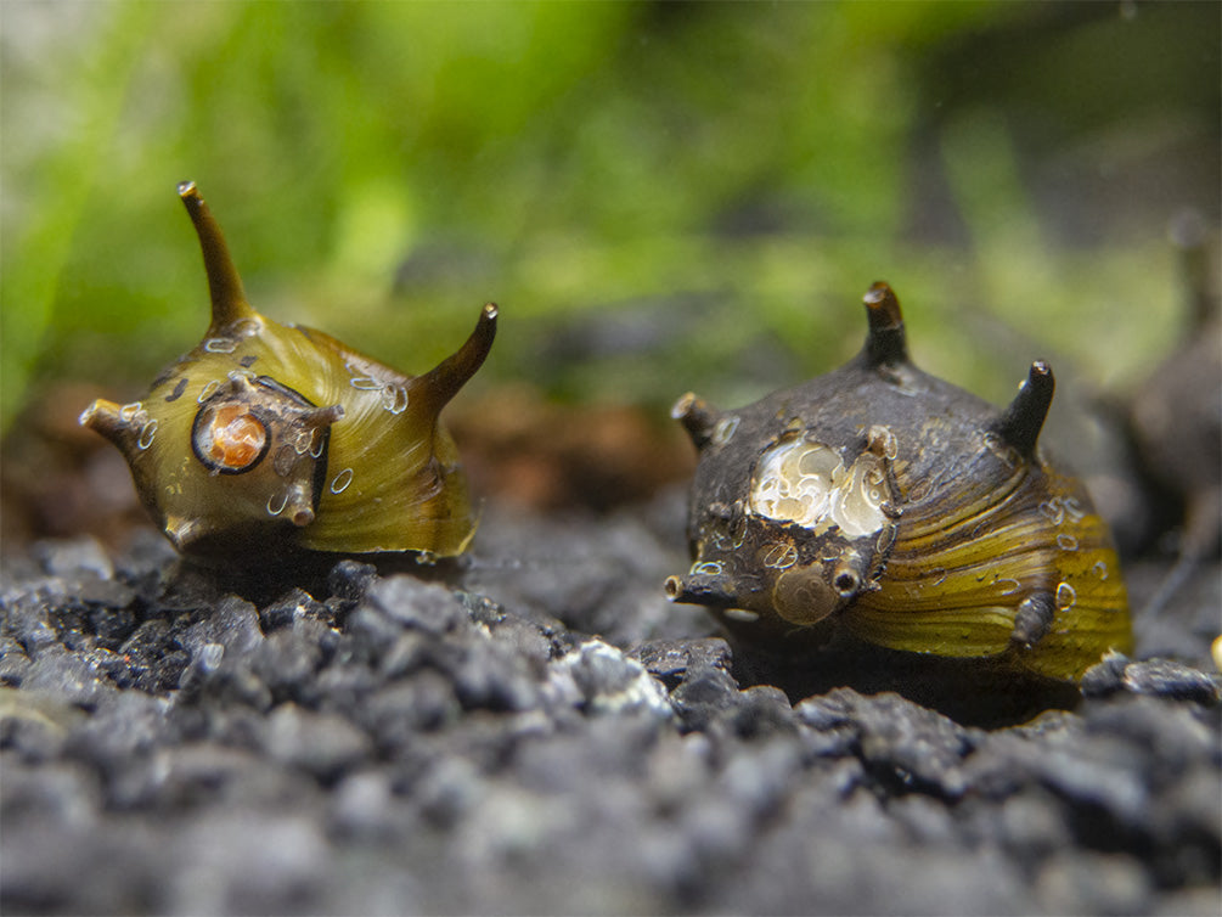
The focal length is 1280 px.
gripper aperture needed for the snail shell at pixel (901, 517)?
0.6 in.
